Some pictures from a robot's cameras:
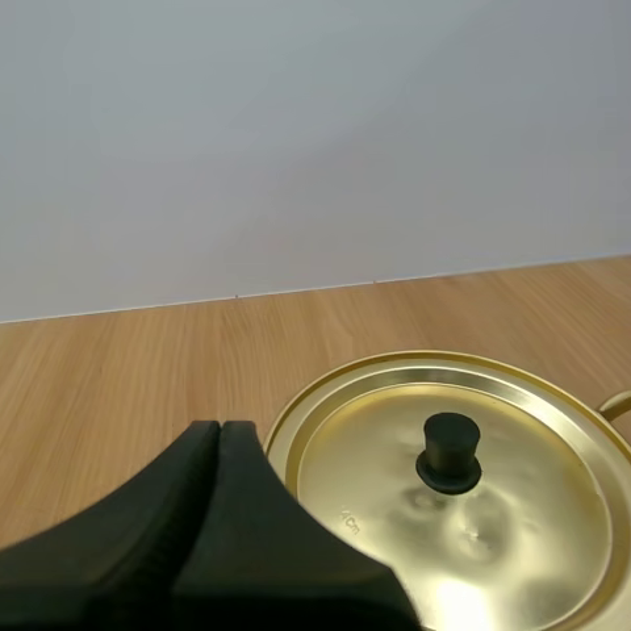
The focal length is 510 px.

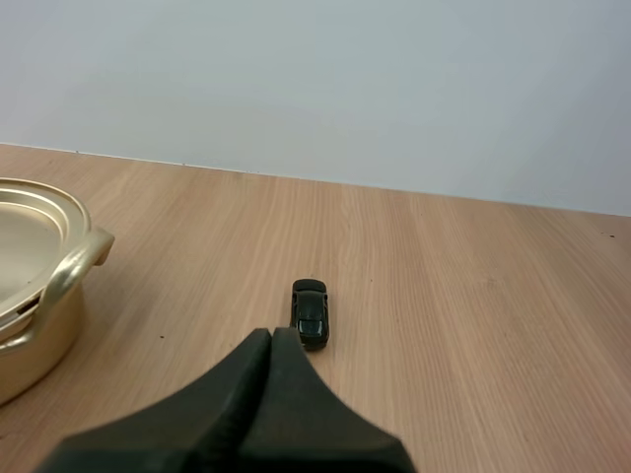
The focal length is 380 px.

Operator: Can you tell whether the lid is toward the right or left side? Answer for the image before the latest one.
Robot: right
